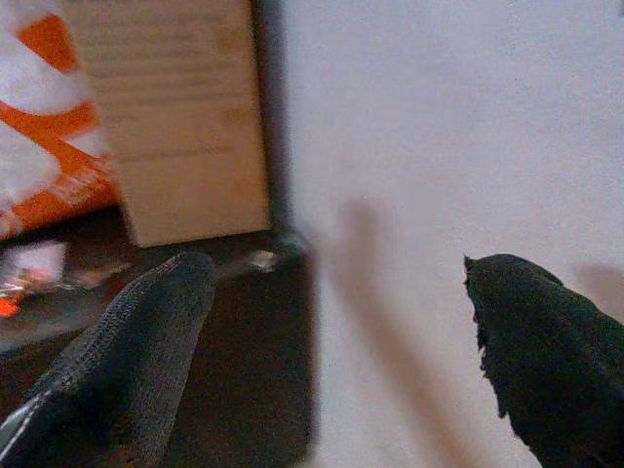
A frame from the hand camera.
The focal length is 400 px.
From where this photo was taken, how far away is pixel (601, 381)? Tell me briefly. 2.3 inches or so.
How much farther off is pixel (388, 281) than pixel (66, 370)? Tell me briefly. Depth difference is 13.0 inches.
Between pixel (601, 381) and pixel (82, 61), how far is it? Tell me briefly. I'd say 18.1 inches.
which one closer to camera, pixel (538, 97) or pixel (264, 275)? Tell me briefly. That would be pixel (538, 97).
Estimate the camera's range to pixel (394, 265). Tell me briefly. The depth is 14.5 inches.
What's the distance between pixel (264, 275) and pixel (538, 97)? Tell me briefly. I get 14.4 inches.
